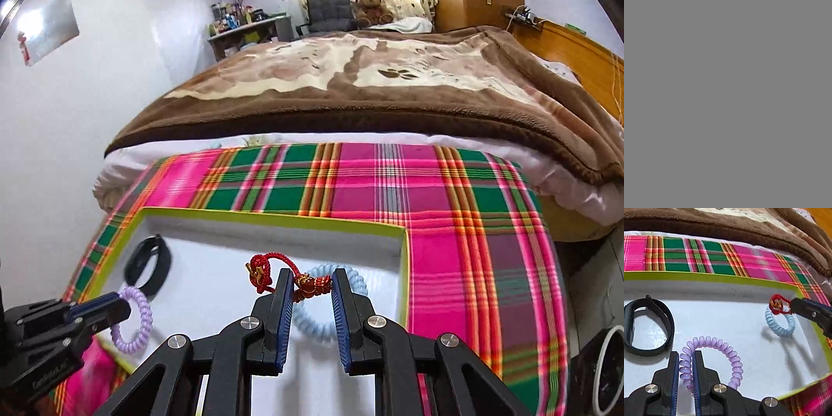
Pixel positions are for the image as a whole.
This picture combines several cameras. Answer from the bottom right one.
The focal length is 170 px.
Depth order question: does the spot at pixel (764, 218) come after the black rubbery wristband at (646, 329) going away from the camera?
Yes

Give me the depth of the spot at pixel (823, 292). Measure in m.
Approximately 0.374 m.

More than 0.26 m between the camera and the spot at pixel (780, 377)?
No

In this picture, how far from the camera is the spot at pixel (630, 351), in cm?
I'd estimate 13.1 cm.

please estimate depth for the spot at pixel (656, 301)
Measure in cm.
The camera is 16.4 cm from the spot at pixel (656, 301).

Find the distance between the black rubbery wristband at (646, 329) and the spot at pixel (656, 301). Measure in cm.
Roughly 3.1 cm in a straight line.

